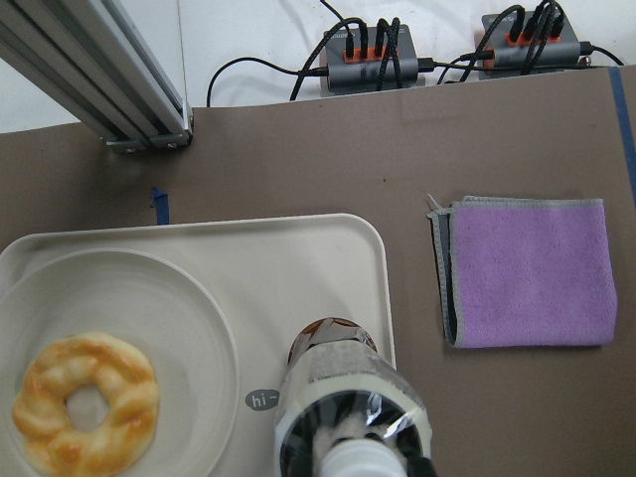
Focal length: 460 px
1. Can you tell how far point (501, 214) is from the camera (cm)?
It's 37.2 centimetres away.
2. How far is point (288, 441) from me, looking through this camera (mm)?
175 millimetres from the camera.
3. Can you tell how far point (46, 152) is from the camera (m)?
Point (46, 152) sits about 0.382 metres away.
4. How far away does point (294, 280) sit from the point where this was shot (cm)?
About 37.0 centimetres from the camera.
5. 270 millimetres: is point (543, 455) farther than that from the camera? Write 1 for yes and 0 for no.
1
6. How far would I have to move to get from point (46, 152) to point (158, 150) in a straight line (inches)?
About 3.7 inches, straight-line.
